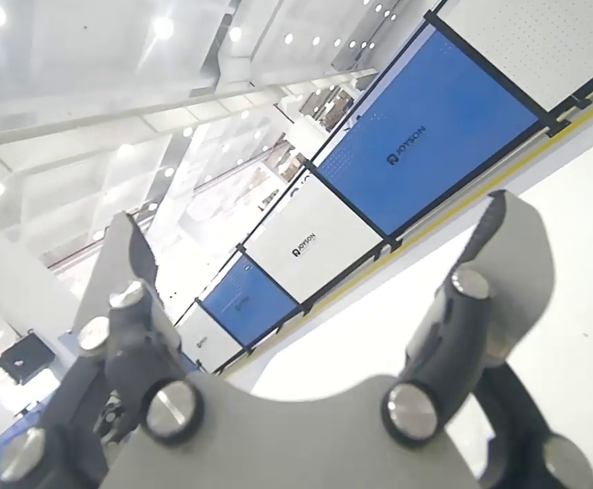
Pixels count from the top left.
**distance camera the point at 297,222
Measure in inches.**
116.1 inches

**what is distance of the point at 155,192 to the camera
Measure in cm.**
806.4 centimeters

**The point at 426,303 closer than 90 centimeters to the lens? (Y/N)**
Y

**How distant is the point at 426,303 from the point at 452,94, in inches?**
79.5 inches

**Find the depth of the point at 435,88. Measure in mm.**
1963 millimeters

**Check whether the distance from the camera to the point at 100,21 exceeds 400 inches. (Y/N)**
N

